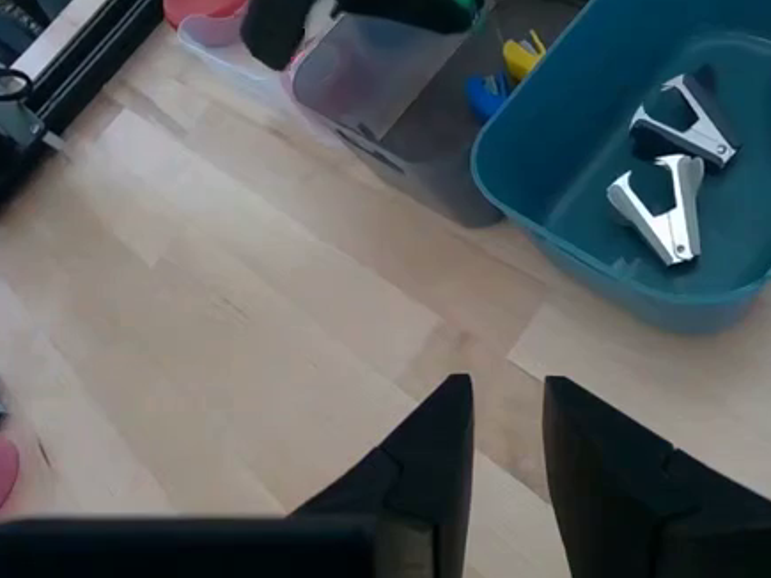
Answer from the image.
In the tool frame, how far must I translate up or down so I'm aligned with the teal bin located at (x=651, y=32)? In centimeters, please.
It's 8.4 cm up.
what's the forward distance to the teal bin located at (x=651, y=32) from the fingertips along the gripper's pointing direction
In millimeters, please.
About 258 mm along the axis.
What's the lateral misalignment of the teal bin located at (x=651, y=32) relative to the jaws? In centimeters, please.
Estimate: 9.7 cm right.
